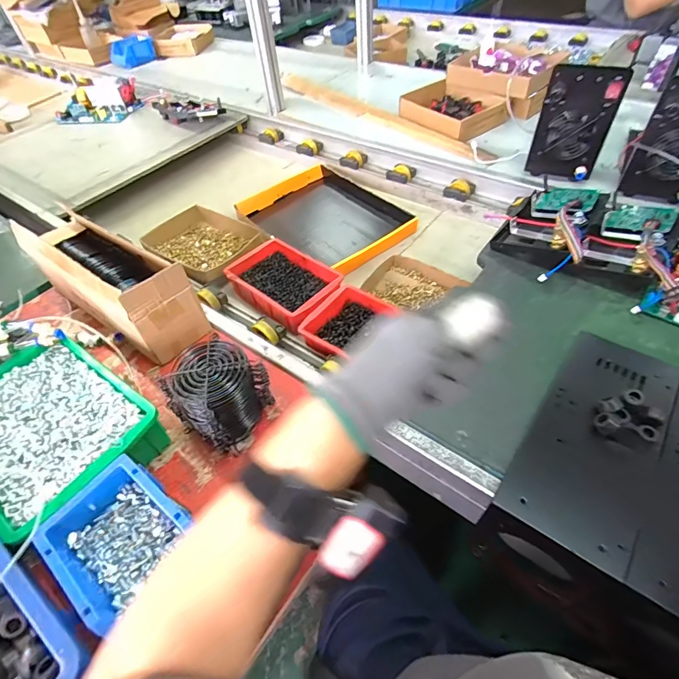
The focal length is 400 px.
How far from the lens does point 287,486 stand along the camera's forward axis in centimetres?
25.0

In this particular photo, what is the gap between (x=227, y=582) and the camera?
234 mm

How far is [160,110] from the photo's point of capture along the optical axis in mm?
1147

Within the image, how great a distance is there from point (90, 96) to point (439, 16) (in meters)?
1.39

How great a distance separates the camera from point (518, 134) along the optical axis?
91.1cm

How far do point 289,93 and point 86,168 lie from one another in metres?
0.59

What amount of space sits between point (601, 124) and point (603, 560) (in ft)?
2.34

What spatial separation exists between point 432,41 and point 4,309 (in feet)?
5.86

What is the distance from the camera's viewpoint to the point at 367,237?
88.9cm

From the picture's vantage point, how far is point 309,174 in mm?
1004

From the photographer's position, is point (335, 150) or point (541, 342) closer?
point (541, 342)

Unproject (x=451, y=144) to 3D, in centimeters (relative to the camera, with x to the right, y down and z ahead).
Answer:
(25.4, -44.3, 91.3)

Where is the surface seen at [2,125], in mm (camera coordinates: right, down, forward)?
(-1156, -733, 1376)

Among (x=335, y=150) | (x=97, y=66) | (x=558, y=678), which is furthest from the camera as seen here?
(x=97, y=66)

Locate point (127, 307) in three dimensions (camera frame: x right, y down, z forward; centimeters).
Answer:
(-27.1, -4.1, 51.3)

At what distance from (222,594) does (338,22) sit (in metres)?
2.28

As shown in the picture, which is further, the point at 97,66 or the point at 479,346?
the point at 97,66

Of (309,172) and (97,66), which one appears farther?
(97,66)

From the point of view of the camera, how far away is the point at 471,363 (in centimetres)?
29.3

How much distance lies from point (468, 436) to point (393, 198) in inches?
25.70

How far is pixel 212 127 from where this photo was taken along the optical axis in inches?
44.57

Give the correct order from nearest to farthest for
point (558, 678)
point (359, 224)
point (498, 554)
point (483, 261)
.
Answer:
point (558, 678), point (498, 554), point (483, 261), point (359, 224)

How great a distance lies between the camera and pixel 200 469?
0.49 m
